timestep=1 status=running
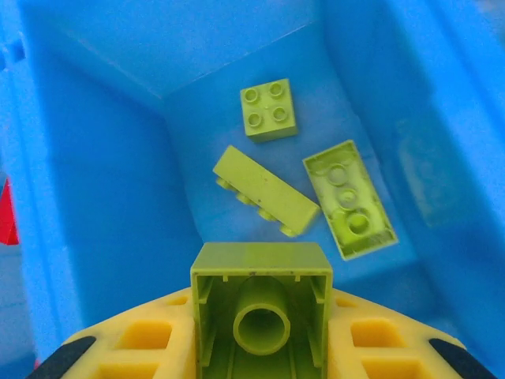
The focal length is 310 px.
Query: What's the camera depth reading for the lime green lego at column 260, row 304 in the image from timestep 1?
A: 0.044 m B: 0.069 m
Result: B
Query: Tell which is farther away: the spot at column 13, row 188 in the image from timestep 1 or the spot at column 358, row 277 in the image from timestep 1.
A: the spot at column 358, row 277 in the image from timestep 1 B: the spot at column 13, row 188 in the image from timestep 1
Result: A
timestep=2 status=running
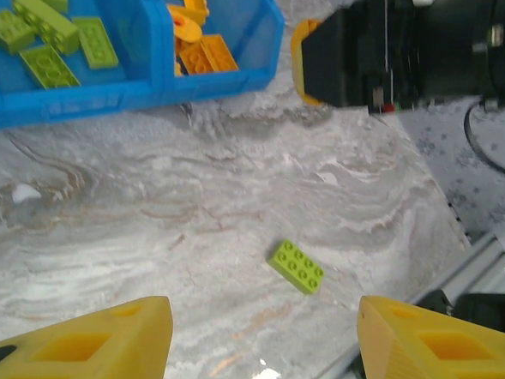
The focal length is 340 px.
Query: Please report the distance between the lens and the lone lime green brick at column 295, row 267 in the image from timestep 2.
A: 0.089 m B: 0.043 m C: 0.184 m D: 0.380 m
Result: D
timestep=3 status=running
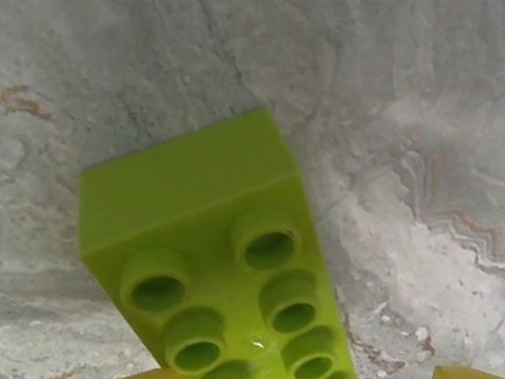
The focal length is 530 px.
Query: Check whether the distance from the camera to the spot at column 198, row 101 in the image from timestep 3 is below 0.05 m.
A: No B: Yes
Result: A
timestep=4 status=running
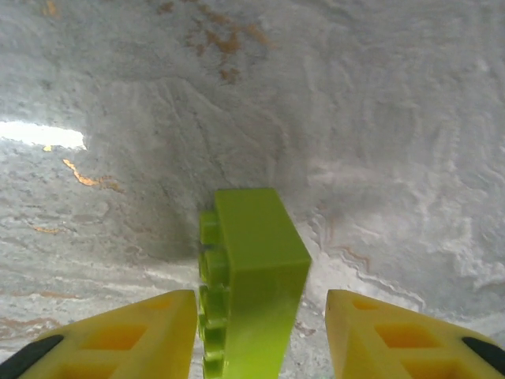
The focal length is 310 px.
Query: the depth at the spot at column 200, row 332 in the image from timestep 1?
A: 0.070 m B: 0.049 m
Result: A
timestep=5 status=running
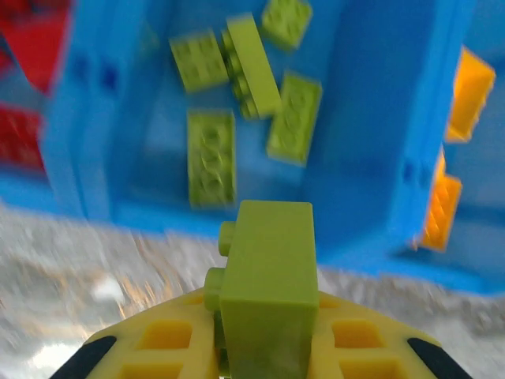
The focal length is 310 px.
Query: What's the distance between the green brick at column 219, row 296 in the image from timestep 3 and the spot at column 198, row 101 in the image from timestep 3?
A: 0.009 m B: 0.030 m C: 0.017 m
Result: B
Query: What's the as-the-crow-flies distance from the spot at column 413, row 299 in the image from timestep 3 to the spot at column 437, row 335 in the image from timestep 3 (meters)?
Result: 0.021 m
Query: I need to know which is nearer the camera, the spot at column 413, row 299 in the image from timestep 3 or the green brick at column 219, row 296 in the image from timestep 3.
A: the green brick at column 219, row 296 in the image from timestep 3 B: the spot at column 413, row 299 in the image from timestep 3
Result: A
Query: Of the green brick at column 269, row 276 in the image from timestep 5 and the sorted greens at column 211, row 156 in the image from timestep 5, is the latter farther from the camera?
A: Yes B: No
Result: A
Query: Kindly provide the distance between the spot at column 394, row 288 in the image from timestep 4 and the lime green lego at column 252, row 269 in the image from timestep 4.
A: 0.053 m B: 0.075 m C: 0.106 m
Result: C
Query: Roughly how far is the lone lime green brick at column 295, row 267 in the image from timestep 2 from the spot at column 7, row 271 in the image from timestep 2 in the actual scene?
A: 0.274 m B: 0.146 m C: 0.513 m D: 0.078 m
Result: A
